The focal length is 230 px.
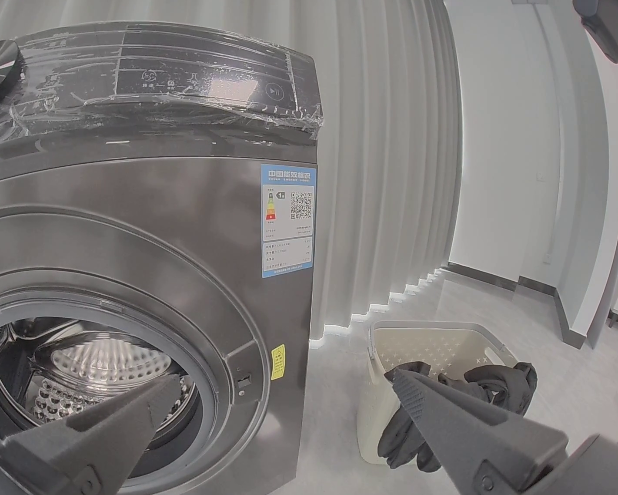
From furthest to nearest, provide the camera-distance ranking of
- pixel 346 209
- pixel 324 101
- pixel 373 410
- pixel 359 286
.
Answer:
pixel 359 286 → pixel 346 209 → pixel 324 101 → pixel 373 410

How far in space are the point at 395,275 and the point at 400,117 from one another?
0.952 m

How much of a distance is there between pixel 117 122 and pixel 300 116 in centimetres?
15.2

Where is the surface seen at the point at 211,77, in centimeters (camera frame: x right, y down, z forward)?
(-7.2, -13.6, 14.4)

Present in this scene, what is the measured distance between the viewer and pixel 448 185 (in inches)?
68.80

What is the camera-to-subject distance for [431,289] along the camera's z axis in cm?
170.3

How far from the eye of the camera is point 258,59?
0.168 meters

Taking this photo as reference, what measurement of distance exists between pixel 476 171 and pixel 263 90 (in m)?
2.405

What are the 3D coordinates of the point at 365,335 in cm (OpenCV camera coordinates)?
(29.4, 44.3, 108.9)

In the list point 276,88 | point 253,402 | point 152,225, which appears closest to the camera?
point 152,225

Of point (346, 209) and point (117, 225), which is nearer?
point (117, 225)

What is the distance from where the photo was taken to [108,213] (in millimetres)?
125

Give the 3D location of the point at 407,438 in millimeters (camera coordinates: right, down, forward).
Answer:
(198, 354, 326)

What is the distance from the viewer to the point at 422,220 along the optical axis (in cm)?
151.0

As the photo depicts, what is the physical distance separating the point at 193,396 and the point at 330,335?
35.35 inches

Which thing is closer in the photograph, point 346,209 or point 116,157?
point 116,157

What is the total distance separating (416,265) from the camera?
5.258 feet

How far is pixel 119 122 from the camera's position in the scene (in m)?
0.113

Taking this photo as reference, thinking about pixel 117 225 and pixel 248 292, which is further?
pixel 248 292

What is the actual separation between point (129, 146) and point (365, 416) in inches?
26.59

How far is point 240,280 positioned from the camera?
205 millimetres

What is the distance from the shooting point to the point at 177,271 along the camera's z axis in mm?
170

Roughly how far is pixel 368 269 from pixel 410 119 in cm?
89.3
